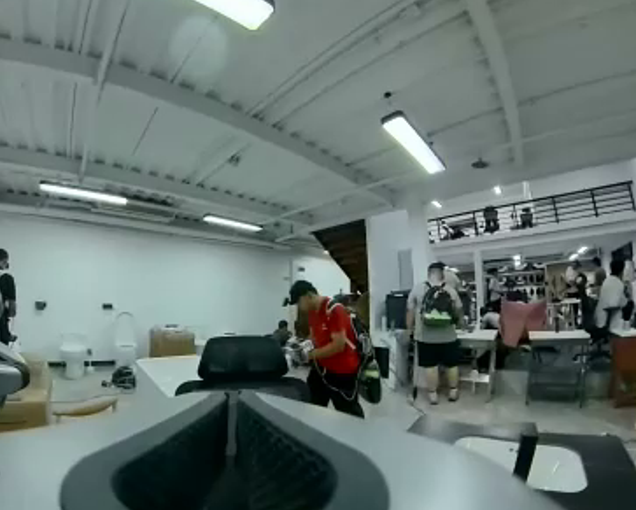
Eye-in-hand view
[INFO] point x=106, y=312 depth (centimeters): 352
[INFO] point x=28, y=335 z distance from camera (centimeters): 250
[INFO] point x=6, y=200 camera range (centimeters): 235
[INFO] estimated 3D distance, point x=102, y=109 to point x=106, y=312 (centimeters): 345
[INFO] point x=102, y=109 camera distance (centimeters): 171
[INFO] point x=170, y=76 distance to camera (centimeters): 163
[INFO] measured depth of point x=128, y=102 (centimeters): 175
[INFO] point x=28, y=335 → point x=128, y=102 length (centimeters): 404
